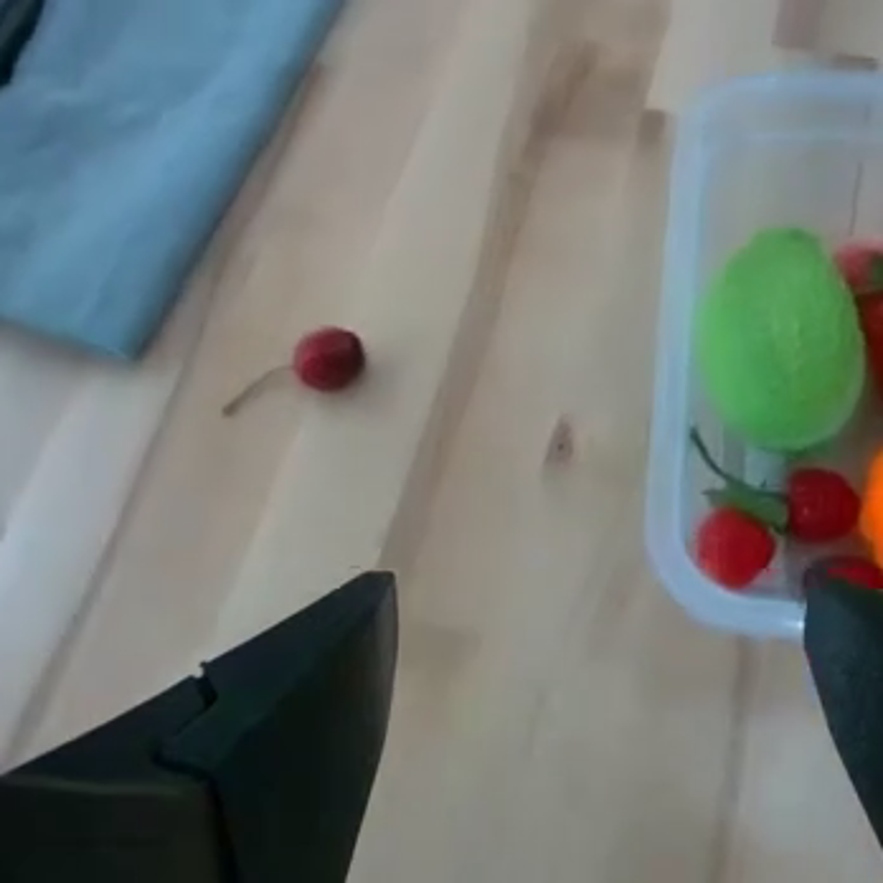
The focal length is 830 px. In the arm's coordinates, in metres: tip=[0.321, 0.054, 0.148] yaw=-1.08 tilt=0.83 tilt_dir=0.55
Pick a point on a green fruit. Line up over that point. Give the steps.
Green fruit: pixel (777, 336)
Going straight down, the gripper lands at: (603, 763)
Gap right in the image ~ 0.054 m
Gap up in the image ~ 0.107 m
Image right, in the arm's axes = (cos(yaw), sin(yaw)) = (cos(-1.08), sin(-1.08)) = (0.471, -0.882)
Image up, in the arm's axes = (-sin(yaw), cos(yaw)) = (0.882, 0.471)
Move = gap right * image right + gap up * image up = 0.054 * (0.471, -0.882) + 0.107 * (0.882, 0.471) = (0.120, 0.003) m
New position = tip + move = (0.321, 0.054) + (0.120, 0.003) = (0.441, 0.057) m
Length of the move = sqrt(0.120**2 + 0.003**2) = 0.120 m
Lined up to begin with (within 0.02 m)? 0.120 >= 0.02, so no
